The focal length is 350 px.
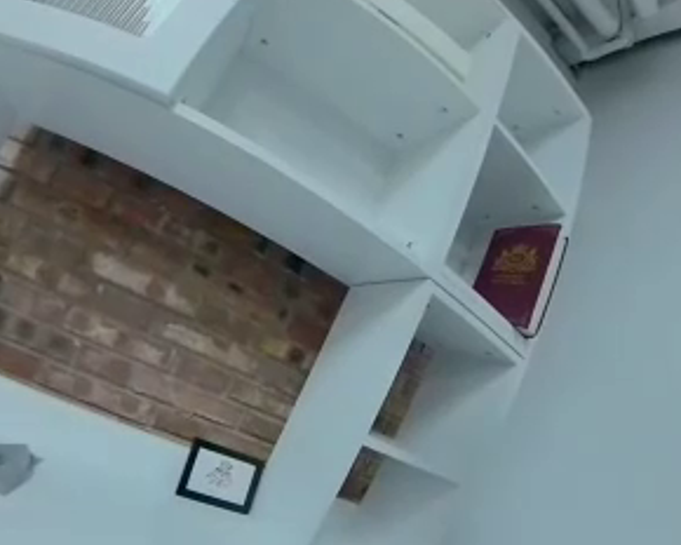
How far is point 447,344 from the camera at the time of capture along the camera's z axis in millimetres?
745

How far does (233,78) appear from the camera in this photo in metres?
0.678

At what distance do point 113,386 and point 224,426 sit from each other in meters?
0.245

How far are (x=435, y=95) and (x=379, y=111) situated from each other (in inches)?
5.04

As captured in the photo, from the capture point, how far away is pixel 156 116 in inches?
16.00

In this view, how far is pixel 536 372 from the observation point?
3.173ft

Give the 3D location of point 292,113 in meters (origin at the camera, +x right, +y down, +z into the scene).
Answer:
(-0.086, -0.320, 0.728)

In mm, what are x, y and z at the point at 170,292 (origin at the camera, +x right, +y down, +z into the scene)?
(-324, 25, 643)

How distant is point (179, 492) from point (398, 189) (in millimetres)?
715

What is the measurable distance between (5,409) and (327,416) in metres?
0.561

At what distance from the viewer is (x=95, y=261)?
583mm

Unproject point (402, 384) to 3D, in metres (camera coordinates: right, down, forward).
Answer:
(0.166, 0.275, 0.884)

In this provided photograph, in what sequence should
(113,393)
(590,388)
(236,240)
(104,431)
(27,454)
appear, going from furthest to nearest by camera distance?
(590,388) → (236,240) → (113,393) → (104,431) → (27,454)

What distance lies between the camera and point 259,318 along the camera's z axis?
0.723 m

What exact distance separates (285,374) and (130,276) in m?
0.380

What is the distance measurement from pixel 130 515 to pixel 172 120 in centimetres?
53.8

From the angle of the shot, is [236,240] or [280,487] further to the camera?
[236,240]

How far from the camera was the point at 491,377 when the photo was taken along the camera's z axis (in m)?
0.677

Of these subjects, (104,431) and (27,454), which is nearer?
(27,454)

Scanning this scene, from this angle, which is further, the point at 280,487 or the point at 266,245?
the point at 266,245

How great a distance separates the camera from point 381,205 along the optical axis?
2.498 ft

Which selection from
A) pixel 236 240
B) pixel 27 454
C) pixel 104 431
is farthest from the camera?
pixel 236 240

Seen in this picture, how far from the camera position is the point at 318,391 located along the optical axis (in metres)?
0.620
